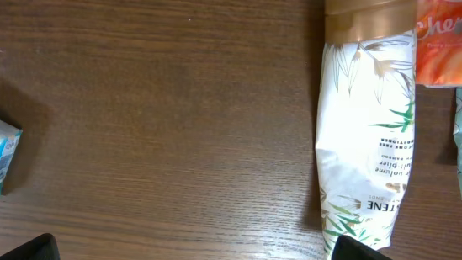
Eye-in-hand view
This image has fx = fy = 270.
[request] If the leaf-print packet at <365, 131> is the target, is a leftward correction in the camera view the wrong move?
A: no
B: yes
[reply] B
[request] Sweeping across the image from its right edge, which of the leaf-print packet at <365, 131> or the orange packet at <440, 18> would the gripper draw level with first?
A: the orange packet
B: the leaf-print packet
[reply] A
